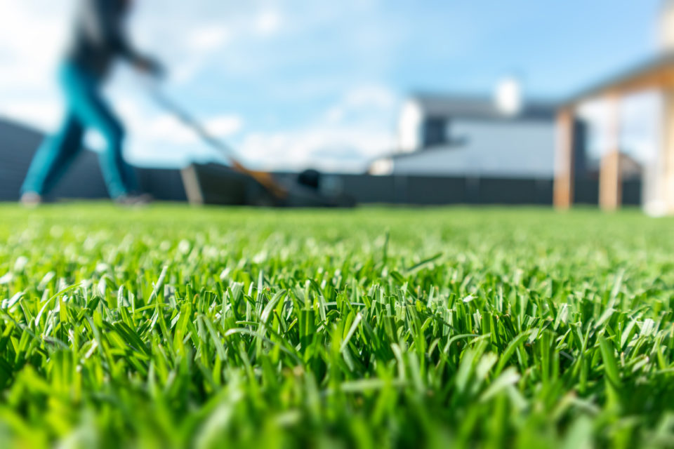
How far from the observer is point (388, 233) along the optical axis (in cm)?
142

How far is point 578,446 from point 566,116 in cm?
1164

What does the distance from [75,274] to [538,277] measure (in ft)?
3.40

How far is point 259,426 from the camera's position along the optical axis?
35cm

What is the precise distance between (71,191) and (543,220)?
1455 centimetres

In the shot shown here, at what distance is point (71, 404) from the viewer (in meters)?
0.38

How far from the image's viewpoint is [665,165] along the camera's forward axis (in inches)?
321

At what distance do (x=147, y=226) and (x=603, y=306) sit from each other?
243cm

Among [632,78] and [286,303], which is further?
[632,78]

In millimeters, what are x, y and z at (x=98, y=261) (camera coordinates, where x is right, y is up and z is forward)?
(-610, -94, 1221)

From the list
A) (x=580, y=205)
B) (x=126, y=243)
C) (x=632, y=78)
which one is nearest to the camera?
(x=126, y=243)

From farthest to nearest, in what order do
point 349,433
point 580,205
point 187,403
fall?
point 580,205 → point 187,403 → point 349,433

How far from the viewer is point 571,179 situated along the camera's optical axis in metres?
11.1

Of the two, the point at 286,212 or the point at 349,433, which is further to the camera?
the point at 286,212

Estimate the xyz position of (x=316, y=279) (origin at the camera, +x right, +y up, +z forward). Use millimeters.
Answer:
(-39, -108, 934)

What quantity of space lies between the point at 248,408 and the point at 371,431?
0.09 m

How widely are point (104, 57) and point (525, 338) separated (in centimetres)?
530

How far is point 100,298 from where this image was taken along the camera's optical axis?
753mm

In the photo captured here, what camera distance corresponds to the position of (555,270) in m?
1.26

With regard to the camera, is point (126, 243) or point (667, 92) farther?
point (667, 92)

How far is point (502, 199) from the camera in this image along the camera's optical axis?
19.7m

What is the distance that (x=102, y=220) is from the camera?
3139 mm

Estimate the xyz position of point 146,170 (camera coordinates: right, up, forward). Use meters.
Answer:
(-7.59, 2.17, 18.98)
